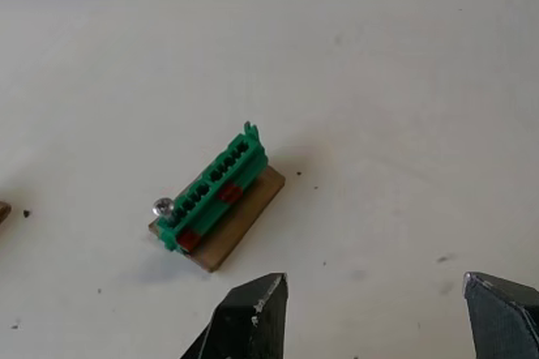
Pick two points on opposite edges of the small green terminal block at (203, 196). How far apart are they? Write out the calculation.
Real size: about 4.5 cm
Opposite edges: (162, 239), (258, 142)
Size in the image = sqrt((258 - 162)^2 + (239 - 142)^2) = 136 px
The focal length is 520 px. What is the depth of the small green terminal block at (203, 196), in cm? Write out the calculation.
Depth = focal length * real size / size in the image = 520 * 4.5 / 136 = 17.2 cm
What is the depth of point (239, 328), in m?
0.07
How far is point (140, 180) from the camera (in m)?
0.18
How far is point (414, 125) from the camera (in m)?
0.20
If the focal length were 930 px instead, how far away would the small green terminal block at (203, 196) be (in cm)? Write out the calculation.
Depth = focal length * real size / size in the image = 930 * 4.5 / 136 = 30.8 cm
